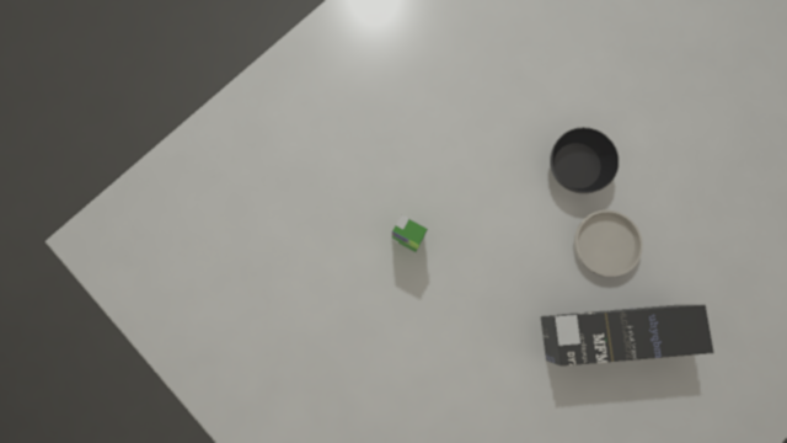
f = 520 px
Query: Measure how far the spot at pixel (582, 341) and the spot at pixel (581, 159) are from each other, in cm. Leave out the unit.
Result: 21
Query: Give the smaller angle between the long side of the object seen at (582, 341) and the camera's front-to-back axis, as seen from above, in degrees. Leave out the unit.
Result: 86
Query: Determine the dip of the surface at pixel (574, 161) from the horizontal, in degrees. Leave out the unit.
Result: 0
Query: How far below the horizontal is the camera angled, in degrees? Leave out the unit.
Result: 81
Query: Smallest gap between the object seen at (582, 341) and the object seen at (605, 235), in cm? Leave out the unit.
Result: 4
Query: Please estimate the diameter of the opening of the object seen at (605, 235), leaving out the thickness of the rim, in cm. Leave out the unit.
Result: 7
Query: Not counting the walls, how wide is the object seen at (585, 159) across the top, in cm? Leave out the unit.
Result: 7
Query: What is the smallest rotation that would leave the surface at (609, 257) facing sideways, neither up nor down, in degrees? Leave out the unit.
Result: 90
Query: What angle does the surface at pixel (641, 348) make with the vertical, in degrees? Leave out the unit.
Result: 90
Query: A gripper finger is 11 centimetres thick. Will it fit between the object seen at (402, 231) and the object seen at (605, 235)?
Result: Yes
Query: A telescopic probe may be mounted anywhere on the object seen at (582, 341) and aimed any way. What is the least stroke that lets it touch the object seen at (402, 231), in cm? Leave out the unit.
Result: 15
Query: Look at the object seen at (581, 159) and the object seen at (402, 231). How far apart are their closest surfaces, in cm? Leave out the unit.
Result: 16
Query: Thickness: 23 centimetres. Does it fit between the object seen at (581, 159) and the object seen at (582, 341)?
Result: No
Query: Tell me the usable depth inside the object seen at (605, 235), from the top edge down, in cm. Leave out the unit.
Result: 1
